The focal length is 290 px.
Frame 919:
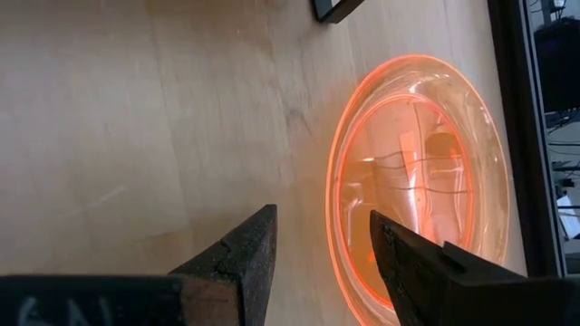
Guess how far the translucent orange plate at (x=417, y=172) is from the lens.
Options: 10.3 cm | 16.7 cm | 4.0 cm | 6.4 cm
16.7 cm
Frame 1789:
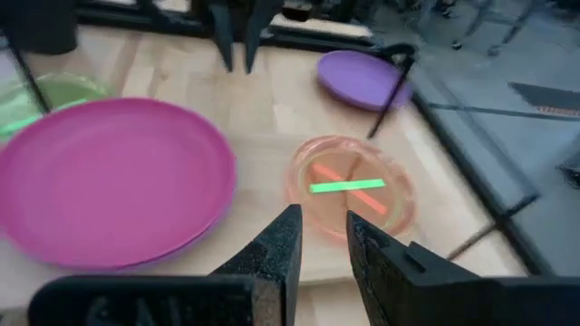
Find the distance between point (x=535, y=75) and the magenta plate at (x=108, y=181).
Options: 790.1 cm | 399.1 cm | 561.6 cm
399.1 cm
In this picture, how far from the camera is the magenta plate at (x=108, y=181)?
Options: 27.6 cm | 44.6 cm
27.6 cm
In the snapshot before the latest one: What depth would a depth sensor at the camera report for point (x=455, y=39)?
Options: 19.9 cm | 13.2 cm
19.9 cm
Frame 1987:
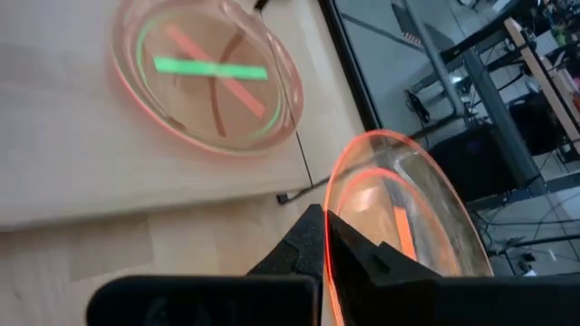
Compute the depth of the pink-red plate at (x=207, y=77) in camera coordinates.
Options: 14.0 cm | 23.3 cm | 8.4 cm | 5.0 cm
23.3 cm
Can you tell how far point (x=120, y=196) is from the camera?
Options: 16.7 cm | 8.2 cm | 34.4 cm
16.7 cm
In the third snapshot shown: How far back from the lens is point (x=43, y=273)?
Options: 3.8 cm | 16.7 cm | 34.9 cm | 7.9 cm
16.7 cm
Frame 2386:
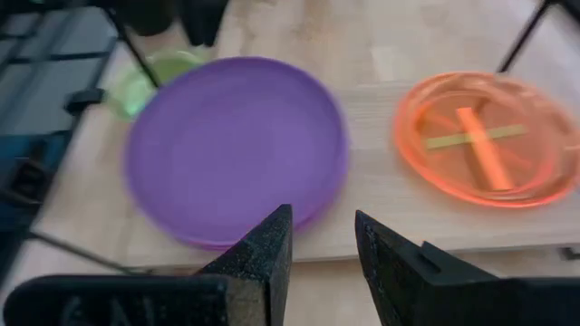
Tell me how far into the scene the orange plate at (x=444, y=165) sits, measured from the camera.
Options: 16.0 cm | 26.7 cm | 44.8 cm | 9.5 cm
26.7 cm
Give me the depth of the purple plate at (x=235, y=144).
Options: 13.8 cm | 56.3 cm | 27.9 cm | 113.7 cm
27.9 cm
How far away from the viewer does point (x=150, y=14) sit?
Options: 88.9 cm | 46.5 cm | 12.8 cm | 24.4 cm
46.5 cm
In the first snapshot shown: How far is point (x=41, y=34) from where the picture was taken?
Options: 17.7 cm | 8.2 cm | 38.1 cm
8.2 cm
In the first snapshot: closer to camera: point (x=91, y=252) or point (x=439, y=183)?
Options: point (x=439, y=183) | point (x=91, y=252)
point (x=91, y=252)
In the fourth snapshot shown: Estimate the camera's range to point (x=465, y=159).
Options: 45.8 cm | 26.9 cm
26.9 cm
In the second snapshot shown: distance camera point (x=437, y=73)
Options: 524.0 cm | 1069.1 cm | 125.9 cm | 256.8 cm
256.8 cm
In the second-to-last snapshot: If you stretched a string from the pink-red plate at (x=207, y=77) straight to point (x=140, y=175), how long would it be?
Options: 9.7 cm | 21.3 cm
9.7 cm
